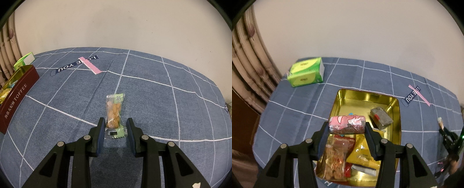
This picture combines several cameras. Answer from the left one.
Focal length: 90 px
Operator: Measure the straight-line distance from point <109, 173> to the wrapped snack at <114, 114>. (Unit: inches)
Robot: 3.2 inches.
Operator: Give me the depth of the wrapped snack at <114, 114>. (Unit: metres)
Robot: 0.121 metres.
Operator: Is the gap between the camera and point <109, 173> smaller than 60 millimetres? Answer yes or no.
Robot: No.
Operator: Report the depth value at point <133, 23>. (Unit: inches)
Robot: 8.9 inches.
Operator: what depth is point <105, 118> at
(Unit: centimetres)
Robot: 13.0 centimetres.
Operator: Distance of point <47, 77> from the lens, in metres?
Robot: 0.201 metres.
